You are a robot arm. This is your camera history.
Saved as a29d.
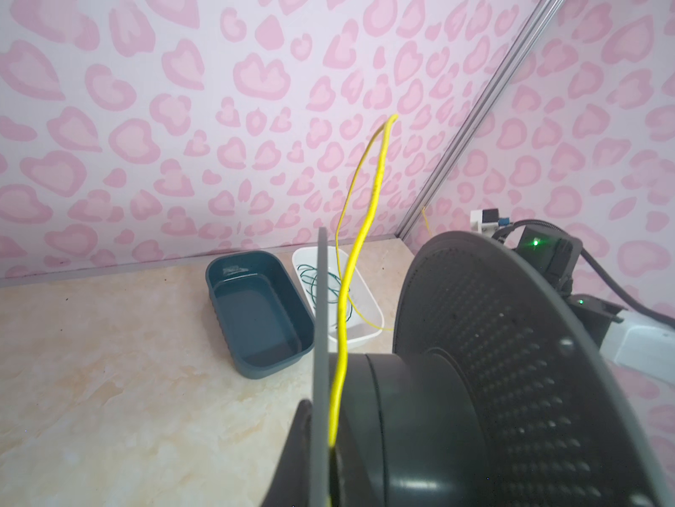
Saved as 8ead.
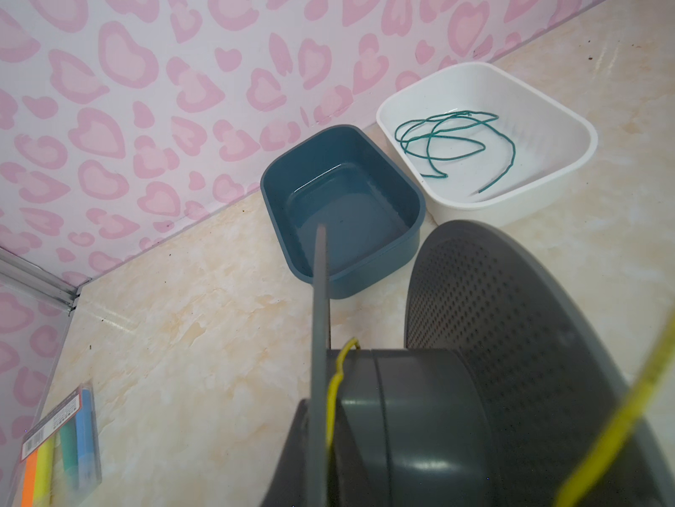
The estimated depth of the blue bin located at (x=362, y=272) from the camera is 29.9 centimeters.
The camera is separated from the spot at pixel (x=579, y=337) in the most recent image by 7.4 centimeters.
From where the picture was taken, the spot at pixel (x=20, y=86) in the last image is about 34.7 centimeters away.
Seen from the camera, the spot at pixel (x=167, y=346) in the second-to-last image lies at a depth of 48.0 centimeters.
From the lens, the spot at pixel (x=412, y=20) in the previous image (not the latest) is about 55.0 centimeters away.
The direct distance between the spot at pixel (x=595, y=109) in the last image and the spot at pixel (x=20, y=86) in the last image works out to 75.2 centimeters.
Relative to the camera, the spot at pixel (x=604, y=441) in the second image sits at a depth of 6.6 centimeters.
